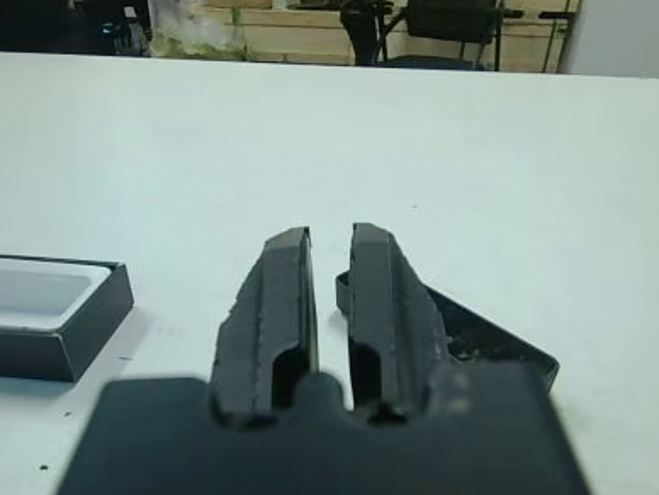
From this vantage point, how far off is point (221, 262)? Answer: Approximately 25.0 cm.
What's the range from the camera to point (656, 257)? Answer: Around 25.7 cm.
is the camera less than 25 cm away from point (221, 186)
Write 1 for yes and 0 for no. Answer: 0
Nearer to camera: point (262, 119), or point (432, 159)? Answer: Closer: point (432, 159)
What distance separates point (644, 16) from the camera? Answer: Close to 217.6 cm.
